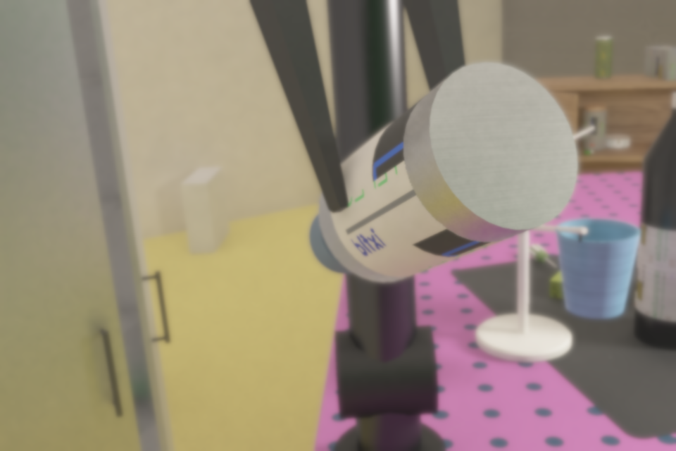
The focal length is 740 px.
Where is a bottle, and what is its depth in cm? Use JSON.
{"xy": [451, 177], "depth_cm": 19.6}
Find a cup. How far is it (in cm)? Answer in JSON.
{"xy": [597, 266], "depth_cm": 78.0}
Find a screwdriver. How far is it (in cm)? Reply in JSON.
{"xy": [540, 254], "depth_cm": 122.7}
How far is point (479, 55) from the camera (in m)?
5.135
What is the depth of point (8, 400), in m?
1.139
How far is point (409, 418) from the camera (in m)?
0.666
